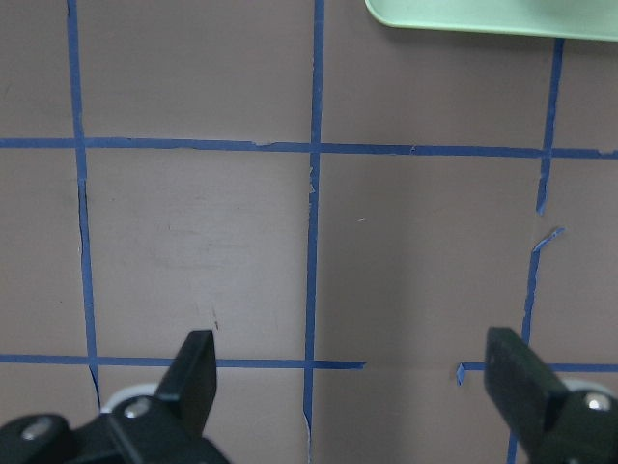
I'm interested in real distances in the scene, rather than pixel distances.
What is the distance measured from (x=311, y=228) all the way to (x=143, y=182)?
178 millimetres

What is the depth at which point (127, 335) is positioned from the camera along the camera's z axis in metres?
0.490

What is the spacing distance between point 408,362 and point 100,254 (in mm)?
351

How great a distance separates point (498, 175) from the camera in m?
0.465

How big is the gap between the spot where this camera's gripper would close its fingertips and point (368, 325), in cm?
34.2

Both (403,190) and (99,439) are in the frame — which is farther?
(403,190)

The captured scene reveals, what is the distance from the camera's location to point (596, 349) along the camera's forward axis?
1.643 ft

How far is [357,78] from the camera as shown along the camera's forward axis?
0.446 metres

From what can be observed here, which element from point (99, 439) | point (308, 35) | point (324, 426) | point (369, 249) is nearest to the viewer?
point (99, 439)

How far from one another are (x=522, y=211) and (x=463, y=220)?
0.062m

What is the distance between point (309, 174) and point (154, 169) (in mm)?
157

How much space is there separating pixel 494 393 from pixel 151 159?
0.408m

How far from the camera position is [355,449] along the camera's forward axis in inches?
20.41

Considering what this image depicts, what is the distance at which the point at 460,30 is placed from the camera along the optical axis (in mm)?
428

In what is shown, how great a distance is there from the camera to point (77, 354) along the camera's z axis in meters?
0.493

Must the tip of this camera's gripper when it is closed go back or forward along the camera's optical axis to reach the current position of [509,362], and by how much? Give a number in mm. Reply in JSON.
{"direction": "back", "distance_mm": 33}

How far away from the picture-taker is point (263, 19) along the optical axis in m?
0.435

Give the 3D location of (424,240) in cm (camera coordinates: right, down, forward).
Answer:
(11.3, 1.0, 47.6)

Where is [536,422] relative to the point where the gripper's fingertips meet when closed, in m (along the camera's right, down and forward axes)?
(0.042, 0.008, -0.049)

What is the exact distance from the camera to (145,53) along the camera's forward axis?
439mm

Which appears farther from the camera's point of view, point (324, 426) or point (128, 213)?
point (324, 426)

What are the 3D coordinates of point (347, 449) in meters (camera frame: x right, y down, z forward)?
(0.035, 0.252, 0.519)

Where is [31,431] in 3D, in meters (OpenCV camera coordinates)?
(-0.057, 0.040, 0.090)

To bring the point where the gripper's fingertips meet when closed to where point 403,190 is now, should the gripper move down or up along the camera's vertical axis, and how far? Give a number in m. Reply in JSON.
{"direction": "up", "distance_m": 0.079}

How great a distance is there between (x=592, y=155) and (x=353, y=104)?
251 millimetres

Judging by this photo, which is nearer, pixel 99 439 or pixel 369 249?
pixel 99 439

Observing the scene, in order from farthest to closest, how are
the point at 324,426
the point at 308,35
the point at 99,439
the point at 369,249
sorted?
the point at 324,426
the point at 369,249
the point at 308,35
the point at 99,439
